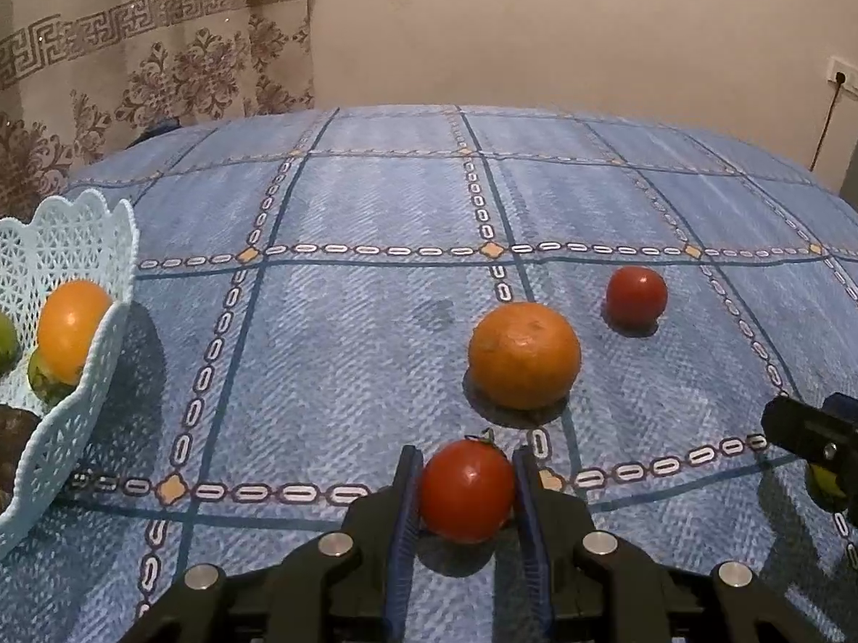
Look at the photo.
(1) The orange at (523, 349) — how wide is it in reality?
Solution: roughly 1.5 inches
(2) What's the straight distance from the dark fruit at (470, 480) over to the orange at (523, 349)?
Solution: Roughly 2.1 inches in a straight line.
